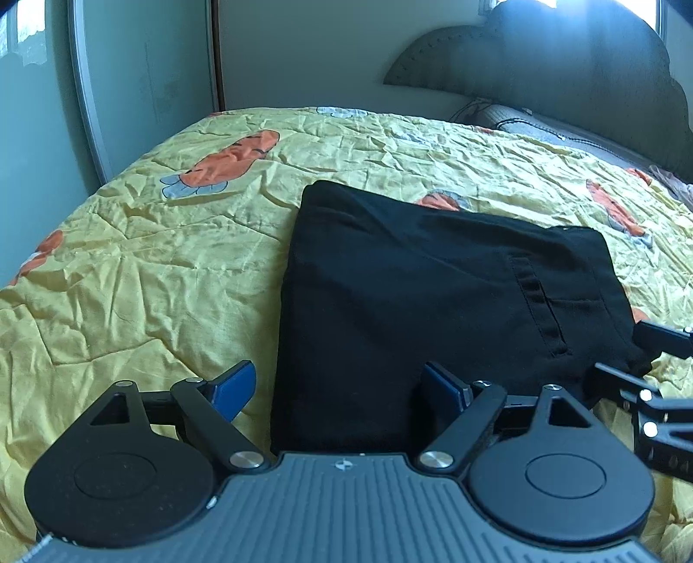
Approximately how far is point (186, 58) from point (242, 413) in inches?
56.99

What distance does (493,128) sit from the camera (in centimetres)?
92.3

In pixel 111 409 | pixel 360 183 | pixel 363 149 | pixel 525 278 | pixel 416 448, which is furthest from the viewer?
pixel 363 149

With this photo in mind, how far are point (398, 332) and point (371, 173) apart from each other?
258 millimetres

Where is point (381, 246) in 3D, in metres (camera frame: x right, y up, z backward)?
(0.026, 0.031, -0.227)

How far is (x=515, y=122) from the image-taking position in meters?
0.875

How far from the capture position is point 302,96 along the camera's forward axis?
136.0 centimetres

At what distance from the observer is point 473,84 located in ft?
3.947

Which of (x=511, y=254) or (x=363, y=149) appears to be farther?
(x=363, y=149)

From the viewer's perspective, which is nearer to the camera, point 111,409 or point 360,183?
point 111,409

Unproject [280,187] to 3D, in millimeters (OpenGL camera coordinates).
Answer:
(-67, 108, -326)

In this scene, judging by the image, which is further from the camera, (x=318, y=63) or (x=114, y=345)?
(x=318, y=63)

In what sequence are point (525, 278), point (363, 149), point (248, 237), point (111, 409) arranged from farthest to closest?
point (363, 149) → point (248, 237) → point (525, 278) → point (111, 409)

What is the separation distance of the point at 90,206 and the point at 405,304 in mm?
387

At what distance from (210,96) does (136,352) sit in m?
1.521

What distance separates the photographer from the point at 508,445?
0.203 ft

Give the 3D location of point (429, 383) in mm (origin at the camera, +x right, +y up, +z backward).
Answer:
(37, -40, -132)

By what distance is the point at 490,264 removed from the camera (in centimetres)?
22.1

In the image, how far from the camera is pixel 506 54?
1053 millimetres

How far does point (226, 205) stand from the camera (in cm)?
30.2

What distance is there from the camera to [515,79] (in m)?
1.125

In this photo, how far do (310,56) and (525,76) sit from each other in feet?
3.339

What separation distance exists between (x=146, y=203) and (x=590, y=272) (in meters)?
0.435
